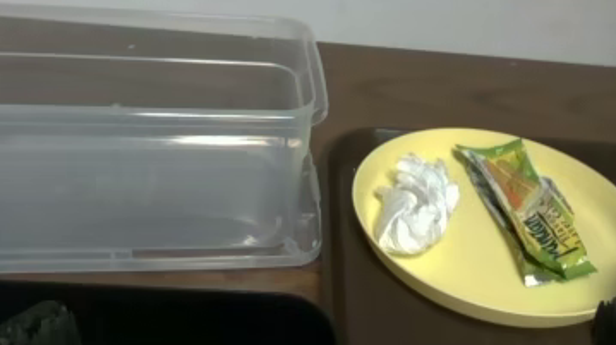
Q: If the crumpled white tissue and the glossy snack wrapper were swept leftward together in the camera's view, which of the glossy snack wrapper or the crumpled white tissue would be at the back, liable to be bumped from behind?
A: the glossy snack wrapper
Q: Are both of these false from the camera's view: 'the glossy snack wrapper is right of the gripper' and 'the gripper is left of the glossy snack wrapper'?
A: no
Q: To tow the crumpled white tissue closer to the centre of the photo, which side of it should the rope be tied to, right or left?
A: left
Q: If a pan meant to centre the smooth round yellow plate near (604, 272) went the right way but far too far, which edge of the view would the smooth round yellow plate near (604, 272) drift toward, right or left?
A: left
